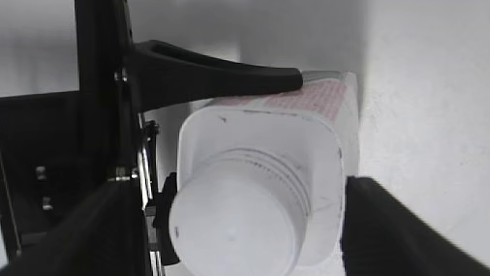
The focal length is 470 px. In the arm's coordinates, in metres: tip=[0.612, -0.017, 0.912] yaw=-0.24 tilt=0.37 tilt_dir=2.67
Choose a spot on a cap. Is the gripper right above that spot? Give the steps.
Cap: at (235, 230)
Where the gripper would land: (248, 198)
Error right in the picture ≈ -0.003 m
Error up in the picture ≈ -0.010 m
Picture right, in the arm's axes = (cos(yaw), sin(yaw)) = (cos(-0.24), sin(-0.24)) = (0.971, -0.238)
Picture up, in the arm's axes = (-sin(yaw), cos(yaw)) = (0.238, 0.971)
Move = error right · picture right + error up · picture up = -0.003 · (0.971, -0.238) + (-0.010) · (0.238, 0.971) = (-0.005, -0.009) m
Goal = tip + move = (0.612, -0.017) + (-0.005, -0.009) = (0.607, -0.026) m
Length of the move = √((-0.005)² + (-0.009)²) = 0.010 m
Lined up (within 0.02 m)? 0.010 < 0.02, so yes
